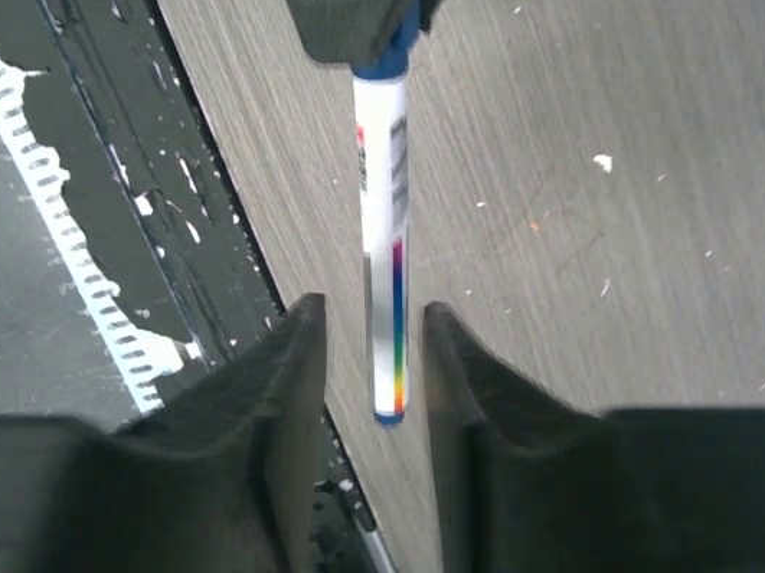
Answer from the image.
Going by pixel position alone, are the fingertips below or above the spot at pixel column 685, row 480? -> Above.
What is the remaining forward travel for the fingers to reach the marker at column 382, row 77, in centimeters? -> About 1.1 centimeters.
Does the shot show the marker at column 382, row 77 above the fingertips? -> Yes.
